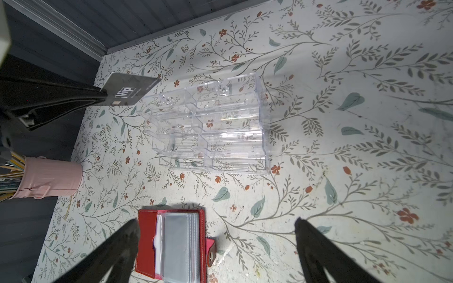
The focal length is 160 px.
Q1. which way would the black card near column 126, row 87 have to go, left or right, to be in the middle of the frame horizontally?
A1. right

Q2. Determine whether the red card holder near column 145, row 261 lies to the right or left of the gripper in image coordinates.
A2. left

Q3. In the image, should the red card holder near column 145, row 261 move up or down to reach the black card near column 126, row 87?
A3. up

